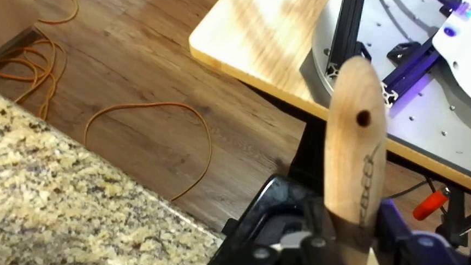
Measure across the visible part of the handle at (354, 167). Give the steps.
Physical size ≈ 2.2 cm
Edges: (324, 167), (384, 168)
Apparent size = √((384 − 324)² + (168 − 167)²) = 60 px
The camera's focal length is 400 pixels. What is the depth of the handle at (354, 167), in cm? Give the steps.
Distance = focal length × physical size ÷ apparent size = 400 × 2.2 ÷ 60 = 14.7 cm
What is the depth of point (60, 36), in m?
1.523
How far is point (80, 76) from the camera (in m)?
1.465
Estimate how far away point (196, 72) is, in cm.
155.4
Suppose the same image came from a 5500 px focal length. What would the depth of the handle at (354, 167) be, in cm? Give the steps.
Distance = focal length × physical size ÷ apparent size = 5500 × 2.2 ÷ 60 = 201.7 cm
